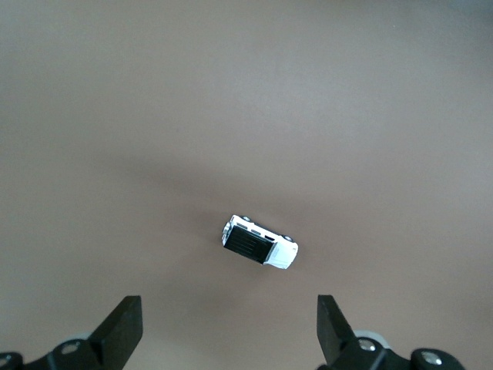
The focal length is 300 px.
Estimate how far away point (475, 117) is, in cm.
47.8
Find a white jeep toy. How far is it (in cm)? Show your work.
Location: (247, 238)
Edges: (224, 226), (293, 258)
Size in pixels = √((293 - 224)² + (258 - 226)²) = 76 px
Real size ≈ 12.7 cm
Distance from the camera = focal length · real size / size in pixels = 300 · 12.7 / 76 = 50.1 cm
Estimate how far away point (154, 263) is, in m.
0.54
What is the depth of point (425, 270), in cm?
52.8
